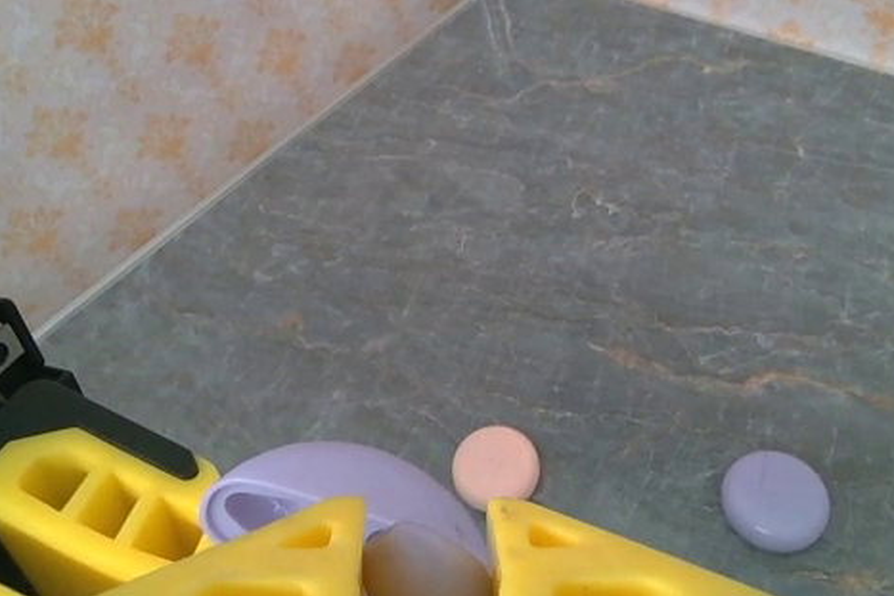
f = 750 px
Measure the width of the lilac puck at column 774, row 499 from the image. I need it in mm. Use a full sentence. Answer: Width-wise, the lilac puck at column 774, row 499 comes in at 49 millimetres.
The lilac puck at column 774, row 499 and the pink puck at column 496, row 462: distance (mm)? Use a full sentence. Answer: The lilac puck at column 774, row 499 and the pink puck at column 496, row 462 sit about 142 millimetres from each other.
